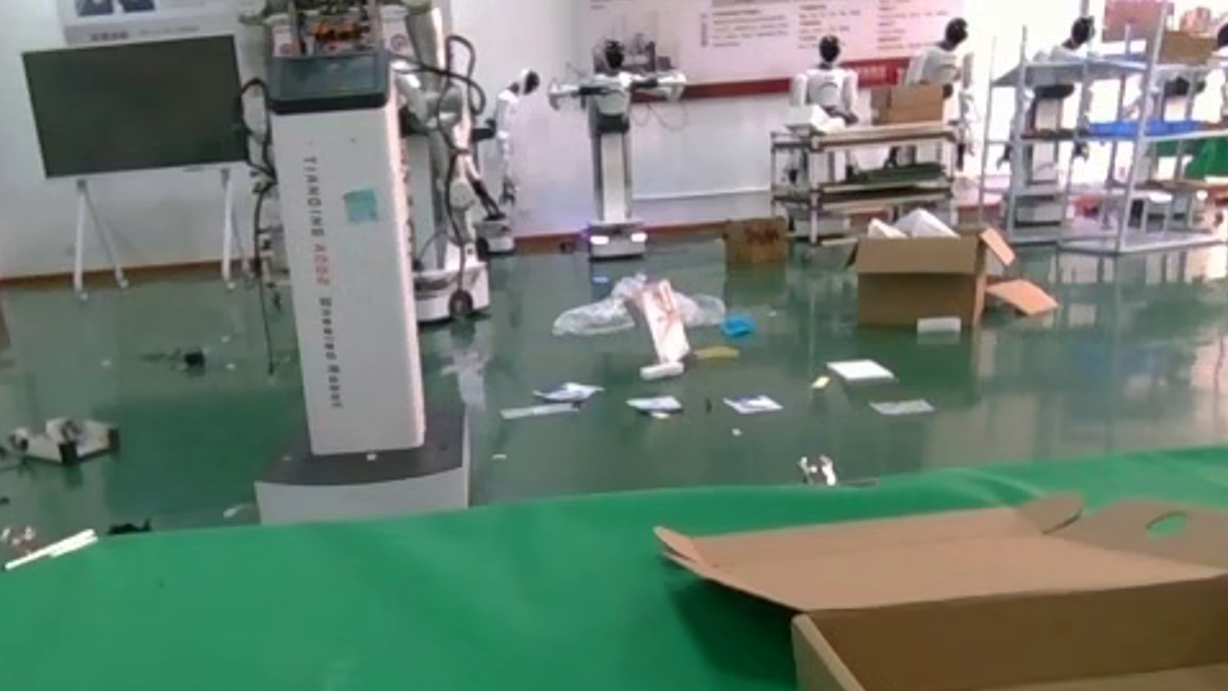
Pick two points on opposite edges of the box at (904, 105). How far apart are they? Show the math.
Physical span: about 38.5 cm
Opposite edges: (872, 105), (944, 105)
Span in pixels = 944 - 872 = 72 px
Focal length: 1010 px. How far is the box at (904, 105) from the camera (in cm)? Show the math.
Depth = focal length * physical span / span in pixels = 1010 * 38.5 / 72 = 540.1 cm
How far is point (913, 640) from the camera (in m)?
0.505
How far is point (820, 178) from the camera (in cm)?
574.3
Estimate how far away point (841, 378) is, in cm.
369.9
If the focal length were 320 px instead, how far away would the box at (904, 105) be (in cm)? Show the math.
Depth = focal length * physical span / span in pixels = 320 * 38.5 / 72 = 171.1 cm
